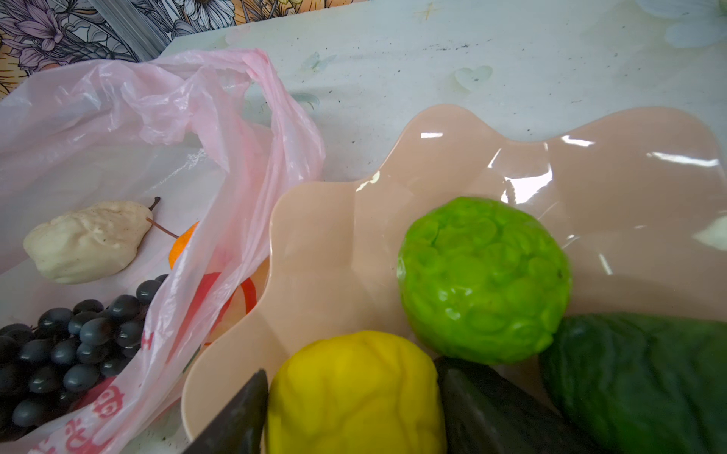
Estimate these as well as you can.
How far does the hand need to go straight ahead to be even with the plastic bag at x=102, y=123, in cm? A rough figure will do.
Approx. 15 centimetres
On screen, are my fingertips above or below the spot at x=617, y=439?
Above
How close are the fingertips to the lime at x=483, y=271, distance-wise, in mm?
Approx. 61 millimetres
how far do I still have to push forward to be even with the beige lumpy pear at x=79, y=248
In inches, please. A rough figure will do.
Approx. 5 inches
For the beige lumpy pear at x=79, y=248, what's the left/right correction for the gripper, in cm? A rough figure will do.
24 centimetres left
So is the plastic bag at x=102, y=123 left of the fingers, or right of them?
Left
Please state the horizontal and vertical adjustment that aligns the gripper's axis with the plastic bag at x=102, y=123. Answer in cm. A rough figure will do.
19 centimetres left, 8 centimetres up
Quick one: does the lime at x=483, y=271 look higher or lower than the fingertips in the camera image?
Higher
